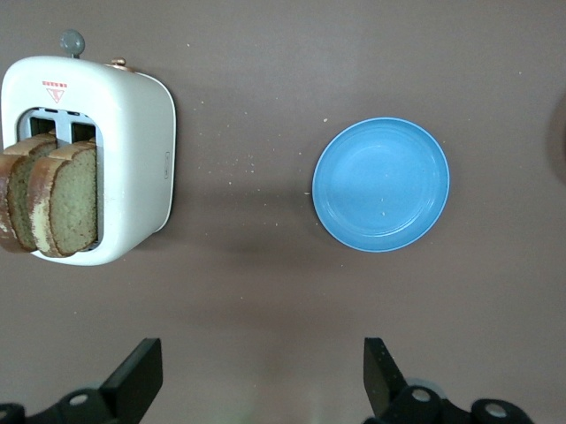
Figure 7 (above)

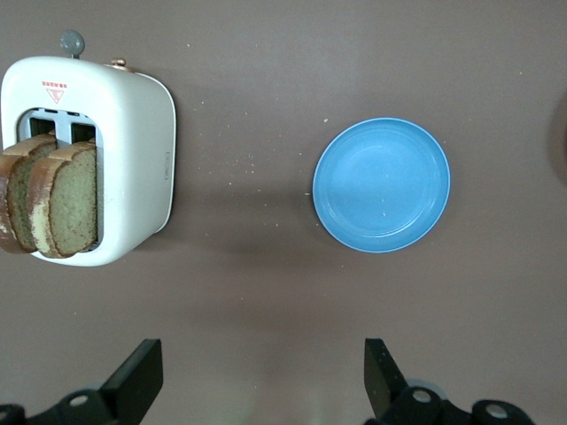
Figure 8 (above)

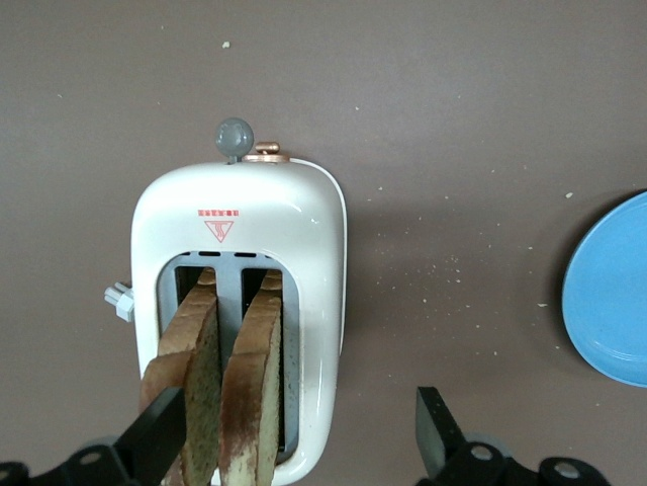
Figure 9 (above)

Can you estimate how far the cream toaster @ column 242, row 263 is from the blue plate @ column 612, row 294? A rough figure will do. 36cm
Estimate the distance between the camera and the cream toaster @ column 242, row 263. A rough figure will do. 24cm
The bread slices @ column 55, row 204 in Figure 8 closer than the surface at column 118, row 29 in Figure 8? Yes
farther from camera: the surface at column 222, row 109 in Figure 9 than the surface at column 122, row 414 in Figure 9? No
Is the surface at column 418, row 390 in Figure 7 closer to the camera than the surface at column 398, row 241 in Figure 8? Yes
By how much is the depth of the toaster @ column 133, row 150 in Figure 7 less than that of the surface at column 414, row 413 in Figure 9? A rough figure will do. 6cm
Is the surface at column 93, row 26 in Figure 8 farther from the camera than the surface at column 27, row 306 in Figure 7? No
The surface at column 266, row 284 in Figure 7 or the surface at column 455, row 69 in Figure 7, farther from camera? The surface at column 266, row 284 in Figure 7
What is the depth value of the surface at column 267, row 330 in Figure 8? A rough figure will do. 59cm
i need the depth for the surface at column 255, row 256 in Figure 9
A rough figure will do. 23cm
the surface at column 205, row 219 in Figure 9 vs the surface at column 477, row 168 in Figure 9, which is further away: The surface at column 477, row 168 in Figure 9
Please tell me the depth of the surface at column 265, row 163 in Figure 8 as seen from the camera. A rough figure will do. 51cm
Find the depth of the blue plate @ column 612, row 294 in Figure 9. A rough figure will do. 38cm
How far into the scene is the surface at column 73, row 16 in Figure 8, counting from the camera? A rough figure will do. 46cm
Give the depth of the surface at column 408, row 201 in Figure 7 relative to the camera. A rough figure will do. 52cm
